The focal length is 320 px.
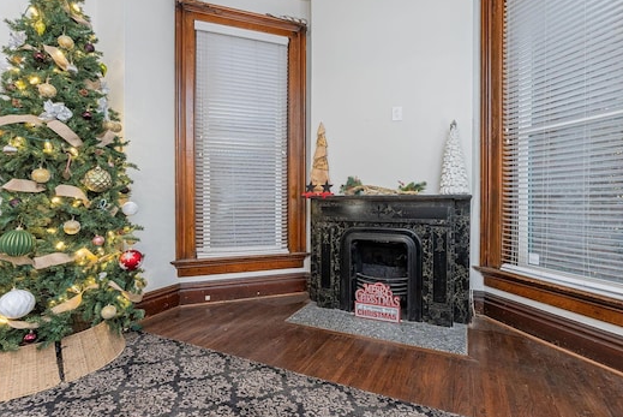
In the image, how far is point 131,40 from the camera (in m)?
2.47

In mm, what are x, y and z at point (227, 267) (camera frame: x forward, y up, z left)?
(3034, -550, 780)

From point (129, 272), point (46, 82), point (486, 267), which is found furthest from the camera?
point (486, 267)

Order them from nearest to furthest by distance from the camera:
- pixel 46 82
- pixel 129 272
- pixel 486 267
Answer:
pixel 46 82 → pixel 129 272 → pixel 486 267

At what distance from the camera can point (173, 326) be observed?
2.48m

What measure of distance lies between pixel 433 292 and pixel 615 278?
105cm

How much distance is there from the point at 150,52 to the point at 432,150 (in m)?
2.44

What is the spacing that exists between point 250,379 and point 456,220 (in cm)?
174

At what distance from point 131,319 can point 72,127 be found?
1.35 metres

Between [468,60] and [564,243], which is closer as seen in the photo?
[564,243]

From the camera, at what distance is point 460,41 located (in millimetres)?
2454

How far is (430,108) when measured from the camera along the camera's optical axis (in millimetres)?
2571

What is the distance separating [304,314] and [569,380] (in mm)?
1737

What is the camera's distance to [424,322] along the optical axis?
7.85ft

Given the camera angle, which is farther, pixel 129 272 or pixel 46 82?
pixel 129 272

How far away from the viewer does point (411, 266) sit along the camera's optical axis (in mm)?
2445

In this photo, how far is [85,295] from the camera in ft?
6.06

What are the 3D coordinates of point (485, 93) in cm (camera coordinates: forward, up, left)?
(246, 92, -140)

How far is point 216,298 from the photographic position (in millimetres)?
2991

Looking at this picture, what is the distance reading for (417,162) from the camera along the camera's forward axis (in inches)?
103

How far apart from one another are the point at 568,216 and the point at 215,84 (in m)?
3.01

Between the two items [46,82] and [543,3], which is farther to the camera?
[543,3]

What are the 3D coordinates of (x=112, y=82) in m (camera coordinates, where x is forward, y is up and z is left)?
(2.47, 0.96, 1.51)
